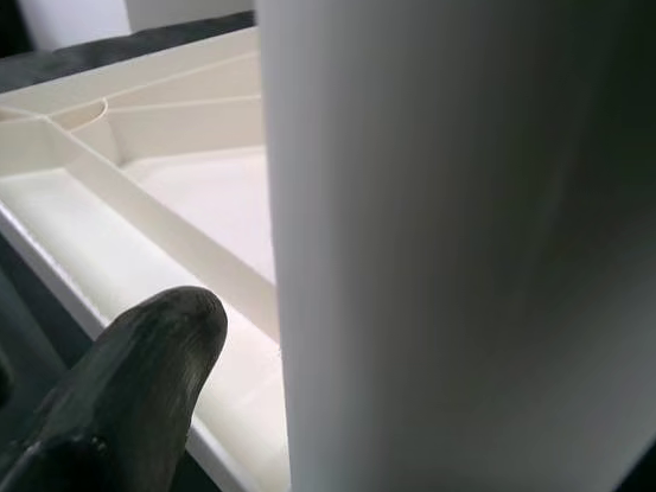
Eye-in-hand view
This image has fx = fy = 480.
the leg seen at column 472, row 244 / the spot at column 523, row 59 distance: 1.8 centimeters
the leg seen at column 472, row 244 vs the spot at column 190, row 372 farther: the spot at column 190, row 372
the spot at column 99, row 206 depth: 24.6 centimeters
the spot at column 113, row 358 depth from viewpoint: 6.5 centimeters
